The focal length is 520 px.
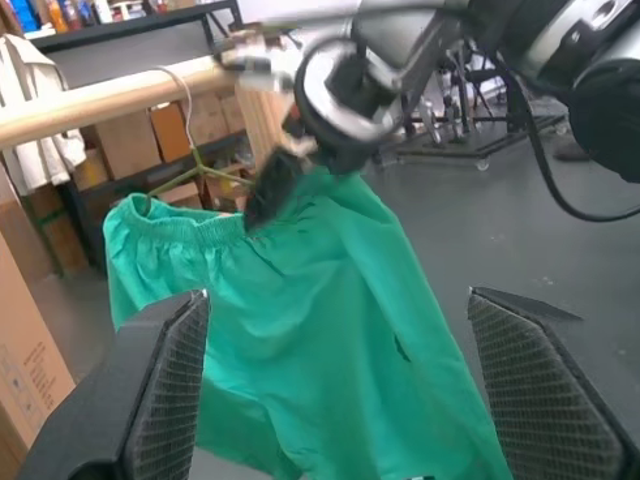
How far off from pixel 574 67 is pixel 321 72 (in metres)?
0.14

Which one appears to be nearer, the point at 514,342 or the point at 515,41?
the point at 514,342

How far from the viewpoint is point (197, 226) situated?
379 millimetres

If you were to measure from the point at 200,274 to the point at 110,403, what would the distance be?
32.4cm

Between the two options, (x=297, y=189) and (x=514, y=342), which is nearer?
(x=514, y=342)

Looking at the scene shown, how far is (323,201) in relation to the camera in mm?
355

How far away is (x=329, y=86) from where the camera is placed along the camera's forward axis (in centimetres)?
30.5

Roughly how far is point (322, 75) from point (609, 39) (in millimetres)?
151

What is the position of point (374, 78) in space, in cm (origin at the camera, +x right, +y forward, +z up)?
(3.1, 29.6, 9.1)

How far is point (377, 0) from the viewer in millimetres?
286

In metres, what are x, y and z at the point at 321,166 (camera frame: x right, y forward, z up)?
(0.000, 0.323, 0.046)

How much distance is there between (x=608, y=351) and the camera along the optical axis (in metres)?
0.07

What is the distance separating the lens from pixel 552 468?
0.249 ft

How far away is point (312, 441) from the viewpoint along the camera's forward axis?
0.40 m

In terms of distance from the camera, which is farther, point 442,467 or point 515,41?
point 442,467

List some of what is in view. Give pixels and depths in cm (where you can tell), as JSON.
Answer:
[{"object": "thin wire hook", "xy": [189, 102]}, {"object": "wooden rod", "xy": [37, 120]}, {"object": "teal shorts", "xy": [310, 325], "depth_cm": 37.6}]

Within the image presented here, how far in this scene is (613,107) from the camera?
0.28 meters

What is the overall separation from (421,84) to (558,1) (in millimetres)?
77
